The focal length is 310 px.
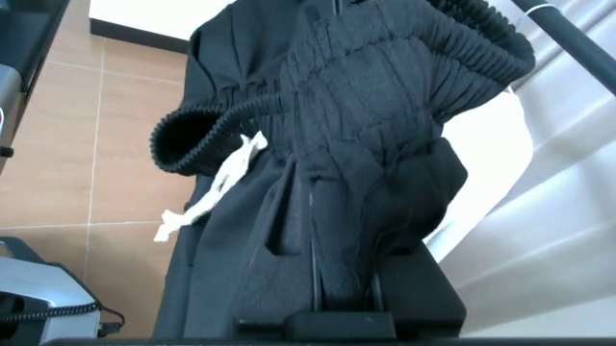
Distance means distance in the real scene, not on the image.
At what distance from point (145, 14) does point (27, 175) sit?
36.60 inches

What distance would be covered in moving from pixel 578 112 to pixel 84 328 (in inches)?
44.48

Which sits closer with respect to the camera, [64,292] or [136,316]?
[64,292]

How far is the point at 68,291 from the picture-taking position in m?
0.735

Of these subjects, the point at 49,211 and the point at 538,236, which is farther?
the point at 49,211

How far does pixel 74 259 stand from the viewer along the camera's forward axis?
1010 mm

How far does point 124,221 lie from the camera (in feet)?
3.803

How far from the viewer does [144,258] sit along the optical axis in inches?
44.45

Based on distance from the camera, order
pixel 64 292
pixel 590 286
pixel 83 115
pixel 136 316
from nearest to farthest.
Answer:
pixel 590 286 → pixel 64 292 → pixel 136 316 → pixel 83 115

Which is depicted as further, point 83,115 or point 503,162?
point 83,115

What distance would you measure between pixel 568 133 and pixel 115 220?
4.427 ft

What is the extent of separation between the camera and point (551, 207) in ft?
1.907

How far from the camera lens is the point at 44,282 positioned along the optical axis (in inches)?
28.58

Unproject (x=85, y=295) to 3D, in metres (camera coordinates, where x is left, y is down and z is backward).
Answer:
(0.541, 0.305, -0.747)

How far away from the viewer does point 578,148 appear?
54.0 centimetres

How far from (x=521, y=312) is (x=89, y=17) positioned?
2100mm

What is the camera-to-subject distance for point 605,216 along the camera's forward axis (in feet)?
1.740

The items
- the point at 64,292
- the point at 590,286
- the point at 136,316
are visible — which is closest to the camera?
the point at 590,286

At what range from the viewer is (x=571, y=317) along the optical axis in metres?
0.525

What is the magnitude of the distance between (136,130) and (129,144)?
0.088 meters

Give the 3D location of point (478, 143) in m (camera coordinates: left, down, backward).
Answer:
(-0.301, -0.048, -0.535)

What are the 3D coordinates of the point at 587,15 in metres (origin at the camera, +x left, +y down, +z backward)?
(-0.495, -0.273, -0.537)

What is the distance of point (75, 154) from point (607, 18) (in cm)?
157.3
